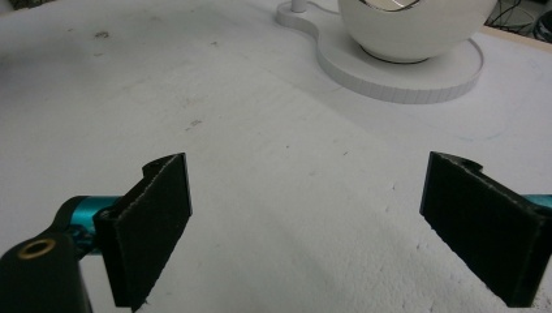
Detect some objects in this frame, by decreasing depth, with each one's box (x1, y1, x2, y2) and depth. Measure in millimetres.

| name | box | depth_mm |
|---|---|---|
| white plastic stand | [276, 3, 484, 104] | 258 |
| white bowl | [338, 0, 496, 63] | 233 |

